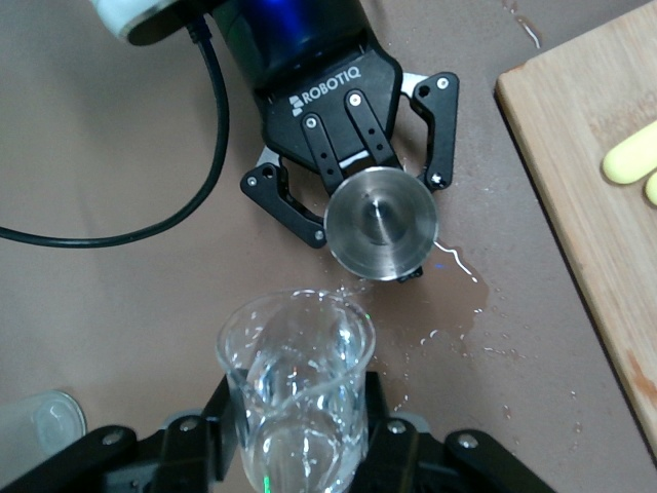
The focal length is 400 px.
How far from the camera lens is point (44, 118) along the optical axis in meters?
0.370

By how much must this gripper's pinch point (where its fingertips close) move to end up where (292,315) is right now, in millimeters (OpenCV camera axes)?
(-7, -29, 16)

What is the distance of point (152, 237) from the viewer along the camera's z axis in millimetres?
334

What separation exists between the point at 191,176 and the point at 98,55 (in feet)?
0.496

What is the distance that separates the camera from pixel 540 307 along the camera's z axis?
252 mm

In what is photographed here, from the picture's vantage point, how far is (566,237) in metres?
0.235

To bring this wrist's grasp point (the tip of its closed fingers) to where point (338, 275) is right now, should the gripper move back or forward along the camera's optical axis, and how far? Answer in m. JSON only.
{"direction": "forward", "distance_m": 0.126}

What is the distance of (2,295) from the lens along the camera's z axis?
1.252ft

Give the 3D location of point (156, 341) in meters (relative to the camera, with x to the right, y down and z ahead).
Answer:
(-0.147, 0.078, 0.332)

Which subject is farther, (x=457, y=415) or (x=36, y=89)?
(x=36, y=89)

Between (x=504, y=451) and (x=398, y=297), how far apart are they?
174mm

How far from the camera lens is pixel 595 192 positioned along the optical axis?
229 millimetres

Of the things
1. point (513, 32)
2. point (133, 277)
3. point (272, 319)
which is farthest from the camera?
point (133, 277)

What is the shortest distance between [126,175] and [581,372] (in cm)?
37.5

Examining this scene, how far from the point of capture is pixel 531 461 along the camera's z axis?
252 millimetres

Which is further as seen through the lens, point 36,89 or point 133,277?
point 36,89

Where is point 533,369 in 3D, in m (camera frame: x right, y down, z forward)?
(0.129, 0.077, 0.252)

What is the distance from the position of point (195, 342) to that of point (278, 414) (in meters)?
0.217

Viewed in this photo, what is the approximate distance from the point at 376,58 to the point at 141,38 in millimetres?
101

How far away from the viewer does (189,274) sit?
324 millimetres

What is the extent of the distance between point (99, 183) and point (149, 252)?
0.082 metres

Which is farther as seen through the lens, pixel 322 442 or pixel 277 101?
pixel 277 101

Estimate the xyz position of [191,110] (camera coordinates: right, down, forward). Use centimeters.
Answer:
(-11.5, -11.4, 32.6)

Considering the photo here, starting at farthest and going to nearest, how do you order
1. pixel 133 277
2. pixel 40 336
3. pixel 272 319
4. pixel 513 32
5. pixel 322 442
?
1. pixel 40 336
2. pixel 133 277
3. pixel 513 32
4. pixel 272 319
5. pixel 322 442

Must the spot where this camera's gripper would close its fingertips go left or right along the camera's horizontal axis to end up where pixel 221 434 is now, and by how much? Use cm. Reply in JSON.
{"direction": "left", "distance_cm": 2.4}

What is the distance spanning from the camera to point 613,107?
0.743ft

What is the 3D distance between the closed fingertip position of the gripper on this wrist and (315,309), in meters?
0.043
